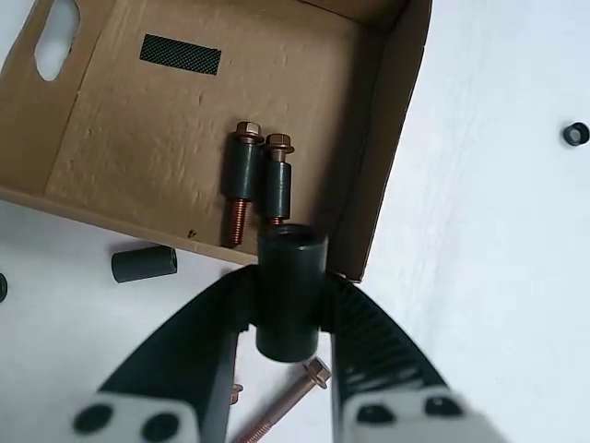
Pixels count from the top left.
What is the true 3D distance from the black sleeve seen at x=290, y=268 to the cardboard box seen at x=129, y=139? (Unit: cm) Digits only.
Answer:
18.2
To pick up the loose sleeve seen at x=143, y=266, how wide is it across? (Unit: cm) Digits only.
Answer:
1.7
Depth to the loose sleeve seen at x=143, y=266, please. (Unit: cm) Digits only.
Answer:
23.7
